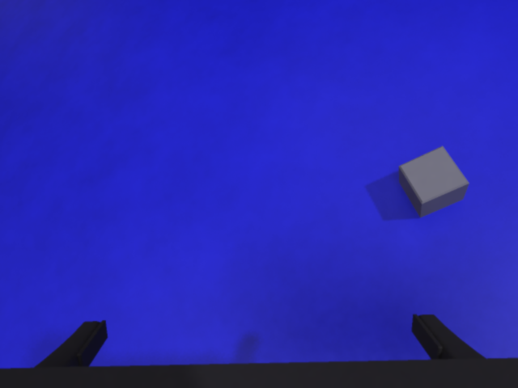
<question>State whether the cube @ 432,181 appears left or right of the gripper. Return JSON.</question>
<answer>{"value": "right"}</answer>
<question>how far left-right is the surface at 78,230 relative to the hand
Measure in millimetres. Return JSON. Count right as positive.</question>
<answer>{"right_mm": -178}</answer>
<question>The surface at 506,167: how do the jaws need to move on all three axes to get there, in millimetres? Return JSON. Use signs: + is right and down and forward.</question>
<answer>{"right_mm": 166, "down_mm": -33, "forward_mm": 131}</answer>
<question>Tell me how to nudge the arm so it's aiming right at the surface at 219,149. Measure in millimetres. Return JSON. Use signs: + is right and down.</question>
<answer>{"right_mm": -35, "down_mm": -35}</answer>
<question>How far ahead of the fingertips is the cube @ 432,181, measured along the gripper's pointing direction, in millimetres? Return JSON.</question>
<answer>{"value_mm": 114}</answer>
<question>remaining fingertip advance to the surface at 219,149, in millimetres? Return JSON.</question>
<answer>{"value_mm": 227}</answer>
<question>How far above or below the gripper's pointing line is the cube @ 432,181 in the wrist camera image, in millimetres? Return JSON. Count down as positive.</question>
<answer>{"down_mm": -27}</answer>
